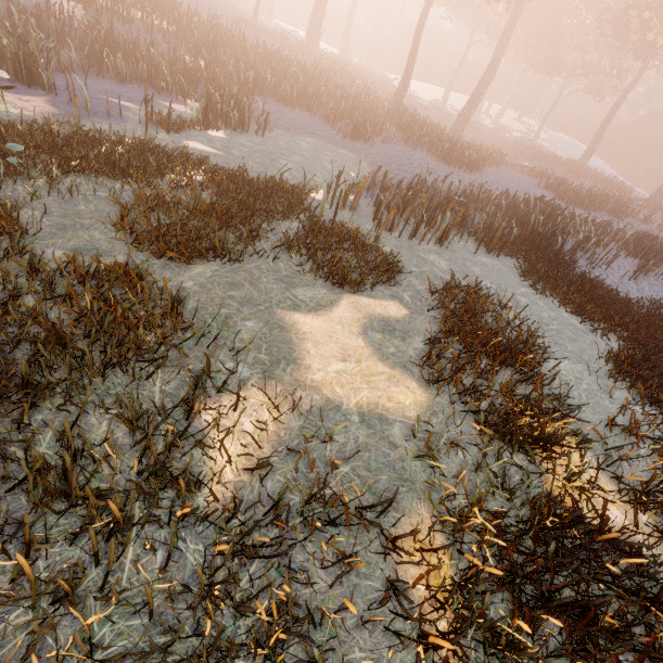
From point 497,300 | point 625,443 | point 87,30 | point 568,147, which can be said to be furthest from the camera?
point 568,147

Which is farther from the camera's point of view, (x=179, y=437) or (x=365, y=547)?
(x=179, y=437)

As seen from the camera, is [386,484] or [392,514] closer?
[392,514]

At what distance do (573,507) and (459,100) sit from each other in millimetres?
86168

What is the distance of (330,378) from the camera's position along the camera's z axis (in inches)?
183

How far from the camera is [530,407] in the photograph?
17.1 feet

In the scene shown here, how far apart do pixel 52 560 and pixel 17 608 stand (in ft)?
0.93

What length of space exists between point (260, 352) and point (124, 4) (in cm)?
2525

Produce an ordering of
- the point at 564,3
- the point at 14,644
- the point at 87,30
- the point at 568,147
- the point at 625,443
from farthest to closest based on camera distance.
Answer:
the point at 568,147 → the point at 564,3 → the point at 87,30 → the point at 625,443 → the point at 14,644

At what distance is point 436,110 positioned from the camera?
46.3m

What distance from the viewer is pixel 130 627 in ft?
7.67

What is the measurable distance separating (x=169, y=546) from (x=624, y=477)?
17.4 feet

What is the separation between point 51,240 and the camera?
5.40 m

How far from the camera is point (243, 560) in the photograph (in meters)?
2.59

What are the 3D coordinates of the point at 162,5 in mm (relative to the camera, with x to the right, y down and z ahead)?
(-10028, -19289, 20721)

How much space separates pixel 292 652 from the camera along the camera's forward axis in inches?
96.7

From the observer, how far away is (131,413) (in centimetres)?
320

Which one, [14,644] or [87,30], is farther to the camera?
[87,30]

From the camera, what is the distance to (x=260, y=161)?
1168cm

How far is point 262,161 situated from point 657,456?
40.7ft

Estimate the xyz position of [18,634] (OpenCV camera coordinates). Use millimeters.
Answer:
(-1965, 1904, 2184)

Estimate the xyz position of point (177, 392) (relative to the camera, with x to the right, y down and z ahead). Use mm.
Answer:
(-1708, 674, 3855)

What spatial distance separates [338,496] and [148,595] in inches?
60.7
